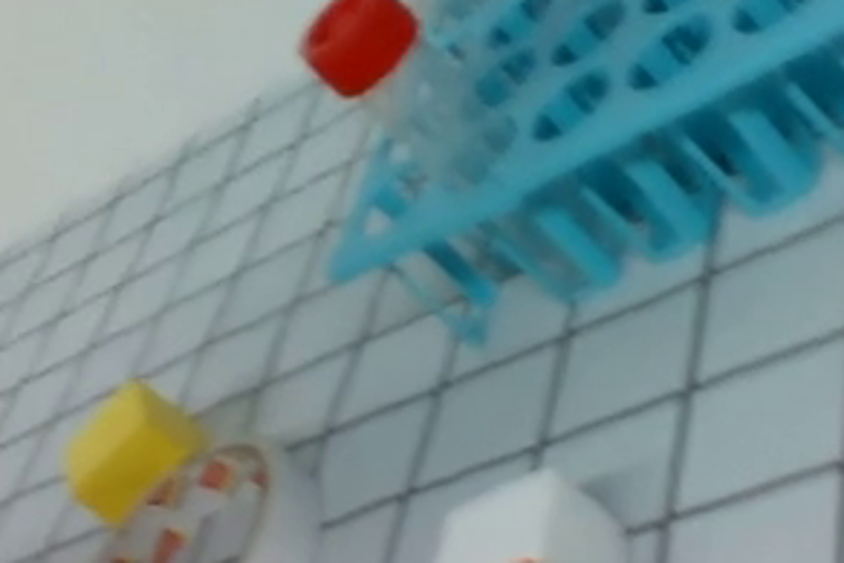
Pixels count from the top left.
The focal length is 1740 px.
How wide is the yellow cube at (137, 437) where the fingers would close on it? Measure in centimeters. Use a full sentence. Measured across, the yellow cube at (137, 437) comes to 4.1 centimeters.
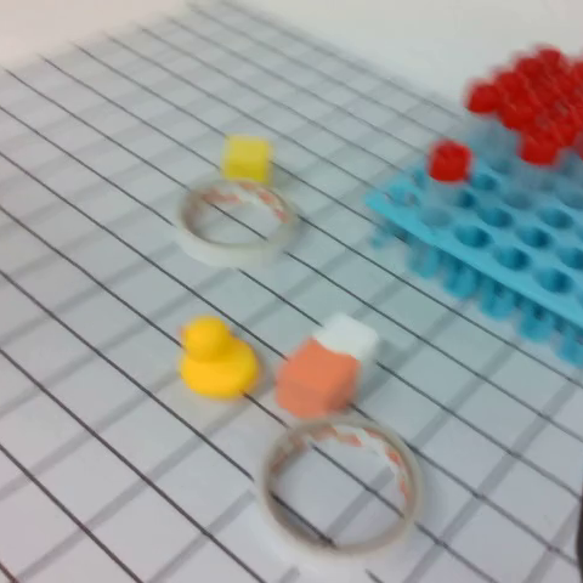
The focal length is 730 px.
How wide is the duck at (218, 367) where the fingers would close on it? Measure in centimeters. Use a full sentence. Measured across, the duck at (218, 367) comes to 4.4 centimeters.
